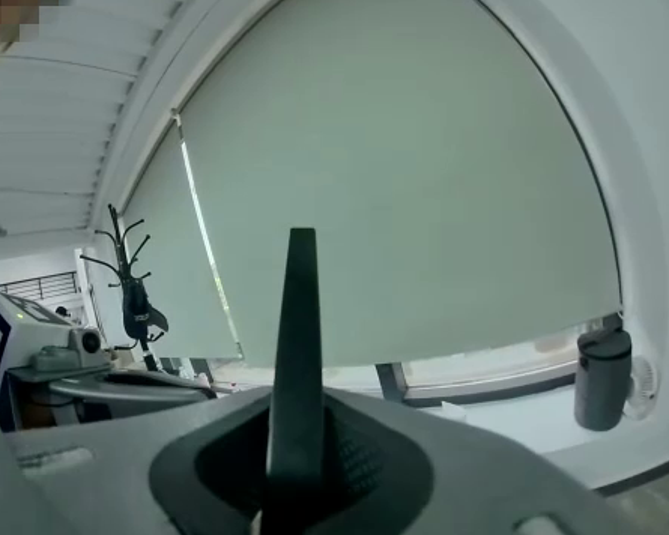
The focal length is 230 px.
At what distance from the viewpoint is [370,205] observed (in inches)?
33.75

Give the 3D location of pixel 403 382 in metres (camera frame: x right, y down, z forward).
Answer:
(0.343, 0.546, 1.023)

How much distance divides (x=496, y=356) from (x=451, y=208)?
0.82 metres

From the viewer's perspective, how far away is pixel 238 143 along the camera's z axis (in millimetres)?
1102

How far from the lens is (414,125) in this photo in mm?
744

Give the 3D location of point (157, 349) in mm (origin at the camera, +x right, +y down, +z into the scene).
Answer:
(-2014, 963, 2049)

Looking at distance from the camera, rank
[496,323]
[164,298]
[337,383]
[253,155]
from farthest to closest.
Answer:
[164,298] → [337,383] → [253,155] → [496,323]

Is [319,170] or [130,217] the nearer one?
[319,170]

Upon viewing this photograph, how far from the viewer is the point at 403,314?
2.804 feet

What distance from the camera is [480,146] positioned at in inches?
26.29

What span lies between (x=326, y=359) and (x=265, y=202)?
82.5 centimetres

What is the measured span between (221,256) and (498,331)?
4.602ft

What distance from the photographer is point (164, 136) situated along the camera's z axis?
4.764 feet

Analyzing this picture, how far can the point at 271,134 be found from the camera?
3.284ft

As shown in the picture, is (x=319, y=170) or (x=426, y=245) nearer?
(x=426, y=245)

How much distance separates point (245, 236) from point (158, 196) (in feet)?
3.98

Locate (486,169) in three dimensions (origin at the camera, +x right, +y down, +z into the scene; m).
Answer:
(0.511, -0.321, 0.673)

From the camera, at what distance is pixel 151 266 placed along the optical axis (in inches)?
70.52

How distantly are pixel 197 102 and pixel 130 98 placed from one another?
75.3 cm

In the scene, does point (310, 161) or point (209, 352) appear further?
point (209, 352)

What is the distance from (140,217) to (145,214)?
139 mm

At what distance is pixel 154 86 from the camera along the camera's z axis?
111.4cm

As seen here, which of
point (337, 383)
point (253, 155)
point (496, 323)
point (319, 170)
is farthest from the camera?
point (337, 383)
